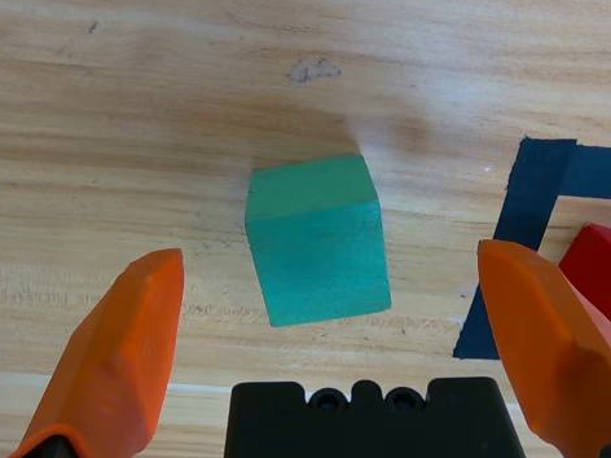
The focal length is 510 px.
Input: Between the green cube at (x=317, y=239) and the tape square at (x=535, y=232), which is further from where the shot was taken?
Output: the tape square
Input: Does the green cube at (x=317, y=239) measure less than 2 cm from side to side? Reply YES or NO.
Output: NO
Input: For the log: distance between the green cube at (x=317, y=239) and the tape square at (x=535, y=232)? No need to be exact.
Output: 10 cm
